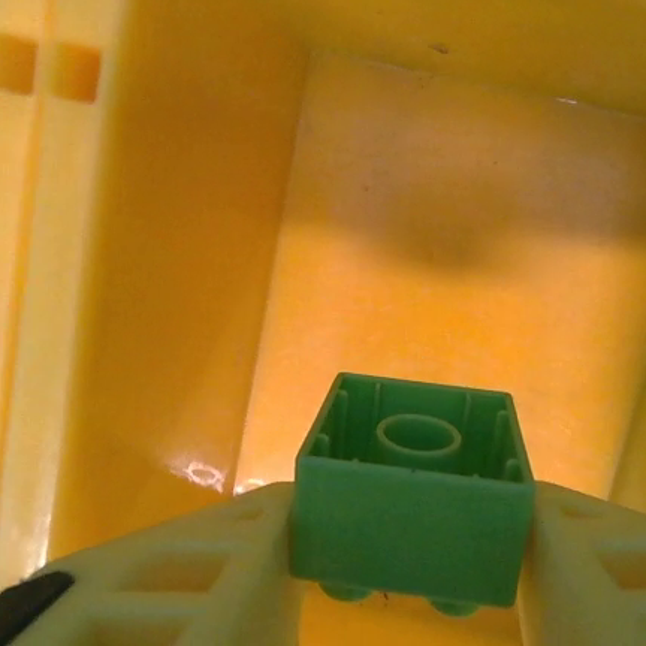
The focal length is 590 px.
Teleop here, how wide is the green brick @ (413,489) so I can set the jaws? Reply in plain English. Roughly 3.2 cm.
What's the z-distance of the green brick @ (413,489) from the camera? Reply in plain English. The camera is 7.8 cm from the green brick @ (413,489).
